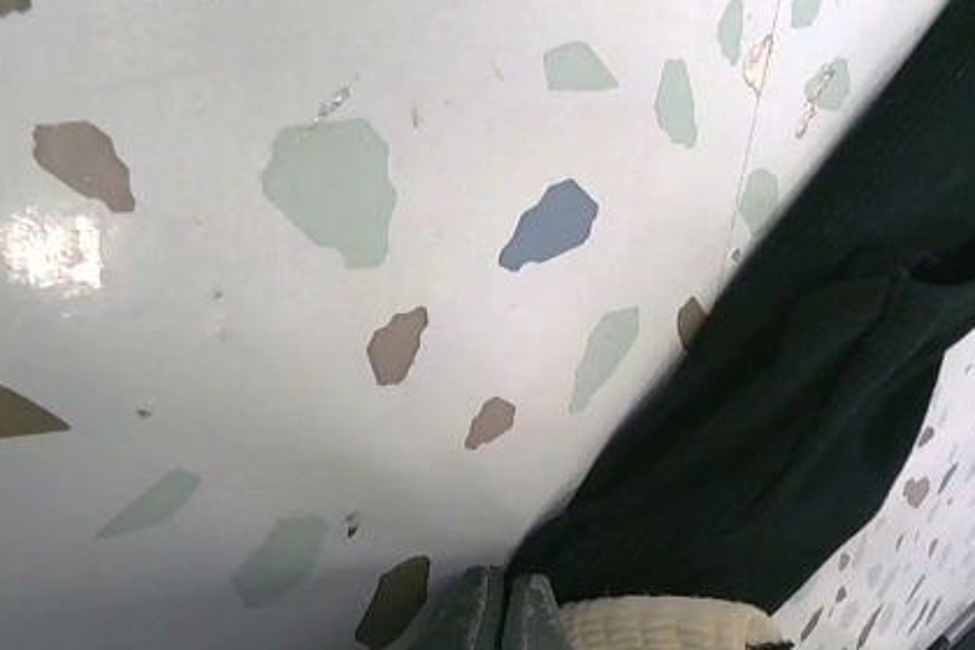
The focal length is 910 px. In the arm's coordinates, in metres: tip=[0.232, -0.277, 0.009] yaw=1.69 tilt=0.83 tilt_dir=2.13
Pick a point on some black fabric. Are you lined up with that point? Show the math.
Black fabric: at (764, 451)
Spot straight below the gripper: (484, 576)
Offset right in the picture ~ 0.064 m
Offset up in the picture ~ 0.003 m
Picture right, in the arm's axes = (cos(yaw), sin(yaw)) = (cos(1.69), sin(1.69)) = (-0.119, 0.993)
Picture up, in the arm's axes = (-sin(yaw), cos(yaw)) = (-0.993, -0.119)
Move = offset right * picture right + offset up * picture up = 0.064 * (-0.119, 0.993) + 0.003 * (-0.993, -0.119) = (-0.011, 0.063) m
Target = tip + move = (0.232, -0.277) + (-0.011, 0.063) = (0.221, -0.214) m
Distance to move = sqrt((-0.011)**2 + 0.063**2) = 0.064 m
Lined up (within 0.02 m)? 0.064 >= 0.02, so no
